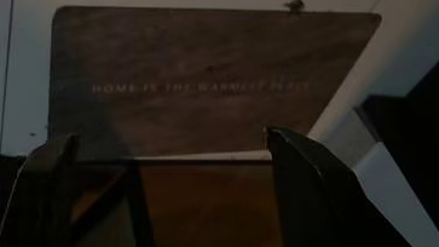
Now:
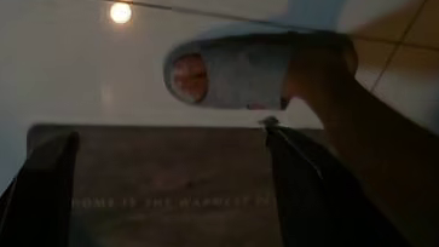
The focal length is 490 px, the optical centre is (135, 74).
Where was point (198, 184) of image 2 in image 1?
[218, 69]
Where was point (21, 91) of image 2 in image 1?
out of view
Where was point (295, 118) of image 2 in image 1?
[320, 0]
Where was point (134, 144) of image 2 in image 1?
[160, 28]
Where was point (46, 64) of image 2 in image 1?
out of view
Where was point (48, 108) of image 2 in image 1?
out of view
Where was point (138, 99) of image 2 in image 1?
out of view
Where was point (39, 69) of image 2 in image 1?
out of view
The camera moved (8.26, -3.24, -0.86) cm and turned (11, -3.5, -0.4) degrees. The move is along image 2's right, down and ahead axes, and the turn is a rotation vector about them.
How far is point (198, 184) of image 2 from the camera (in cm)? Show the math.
In image 1: (218, 69)
Lens distortion: small
Corrected for the turn = (218, 69) rotated by (-11, 3.5, 0.4) degrees = (251, 165)
Shift in x = 251 - 198 = 53 px
Pixels from centre = 251 - 135 = 116 px
Depth = (focal length × move right - pixels from centre × move ahead) / shift = (490 × 8.26 - 116 × (-0.86)) / 53 = (4047.4 - (-99.76)) / 53 = 4147.16 / 53 = 78.2 cm
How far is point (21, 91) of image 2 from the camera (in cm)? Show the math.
In image 1: out of view, so can't triangulate
Estimated depth ≈ 65.8 cm
